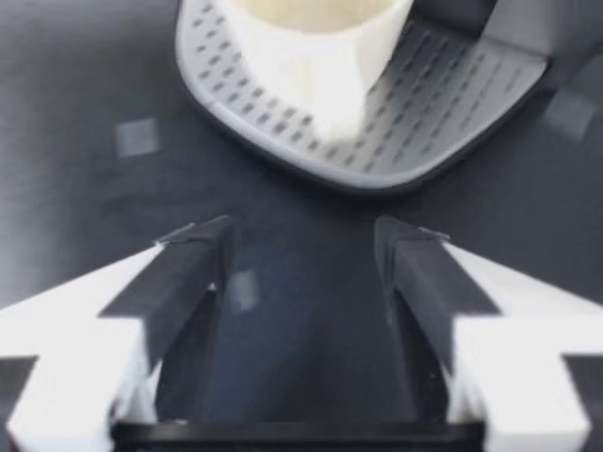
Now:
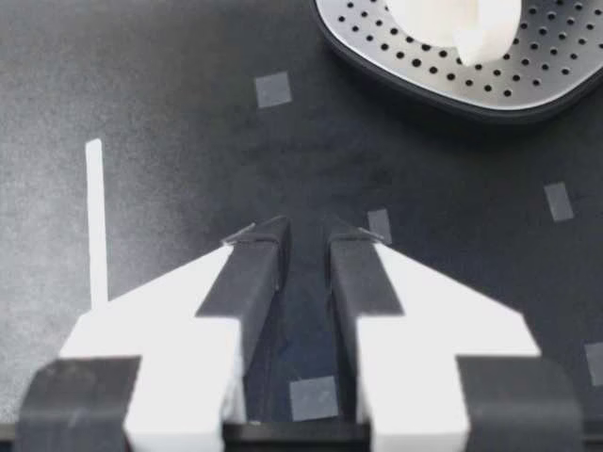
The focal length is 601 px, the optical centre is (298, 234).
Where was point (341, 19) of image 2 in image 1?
[204, 76]
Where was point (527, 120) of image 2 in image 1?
[386, 195]
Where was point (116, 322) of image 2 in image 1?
on the gripper
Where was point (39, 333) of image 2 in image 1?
out of view
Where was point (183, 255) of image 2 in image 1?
hidden
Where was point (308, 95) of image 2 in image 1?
[177, 145]
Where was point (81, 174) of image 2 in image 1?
out of view
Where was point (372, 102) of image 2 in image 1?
[242, 157]
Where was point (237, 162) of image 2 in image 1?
[98, 212]
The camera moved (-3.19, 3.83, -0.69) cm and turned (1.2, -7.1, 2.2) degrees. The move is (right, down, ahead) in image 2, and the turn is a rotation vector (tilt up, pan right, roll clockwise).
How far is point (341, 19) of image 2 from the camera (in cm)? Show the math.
In image 1: (204, 76)
Lens distortion: small
Without the rotation = (204, 76) rotated by (-1.2, 7.1, -2.2) degrees = (274, 93)
Shift in y = 93 − 19 = 74 px
Pixels from centre = 93 − 234 = -141 px
Depth = (focal length × move down − pixels from centre × move ahead) ÷ shift = (601 × 3.83 − (-141) × (-0.69)) ÷ 74 = (2301.83 − 97.29) ÷ 74 = 2204.54 ÷ 74 = 29.8 cm
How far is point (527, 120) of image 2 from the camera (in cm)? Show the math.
In image 1: (386, 195)
Lens distortion: small
Without the rotation = (386, 195) rotated by (-1.2, 7.1, -2.2) degrees = (462, 202)
Shift in y = 202 − 120 = 82 px
Pixels from centre = 202 − 234 = -32 px
Depth = (focal length × move down − pixels from centre × move ahead) ÷ shift = (601 × 3.83 − (-32) × (-0.69)) ÷ 82 = (2301.83 − 22.08) ÷ 82 = 2279.75 ÷ 82 = 27.8 cm
